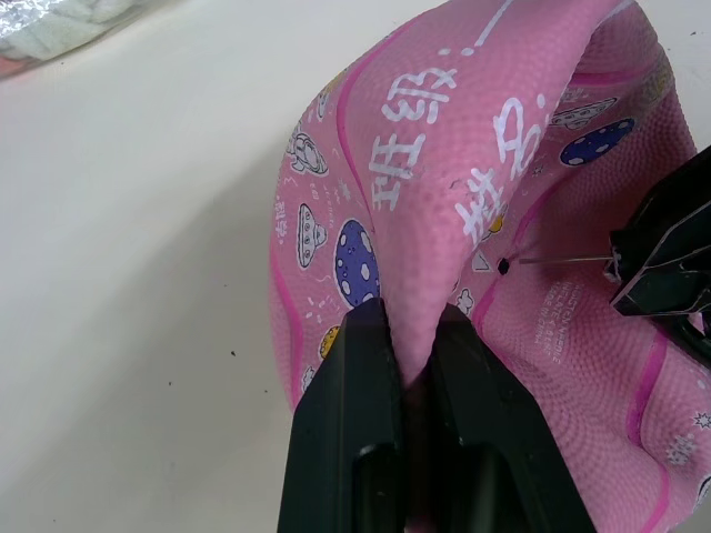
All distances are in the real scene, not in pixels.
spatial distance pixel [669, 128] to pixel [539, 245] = 5.8 cm
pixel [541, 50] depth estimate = 7.3 cm
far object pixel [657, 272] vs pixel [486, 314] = Pixel [486, 314]
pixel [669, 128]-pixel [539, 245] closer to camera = Pixel [669, 128]
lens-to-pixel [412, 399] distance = 6.9 cm
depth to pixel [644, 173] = 15.1 cm
